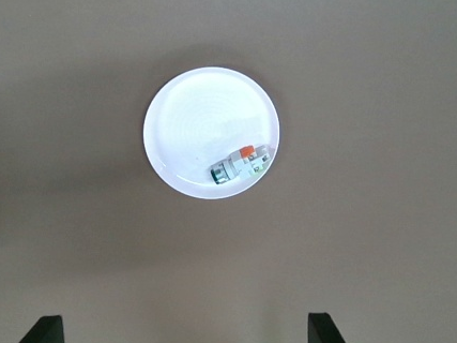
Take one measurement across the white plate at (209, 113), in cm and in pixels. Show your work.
Actual size ≈ 18.3 cm
Edge pixels: (143, 133), (278, 133)
Apparent size = 278 - 143 = 135 px
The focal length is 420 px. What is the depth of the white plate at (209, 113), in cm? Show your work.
Depth = focal length * actual size / apparent size = 420 * 18.3 / 135 = 56.9 cm
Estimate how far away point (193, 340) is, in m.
0.70
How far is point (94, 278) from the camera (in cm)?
65.0
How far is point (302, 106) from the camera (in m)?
0.57
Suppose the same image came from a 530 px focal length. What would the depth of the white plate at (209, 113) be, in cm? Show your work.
Depth = focal length * actual size / apparent size = 530 * 18.3 / 135 = 71.8 cm
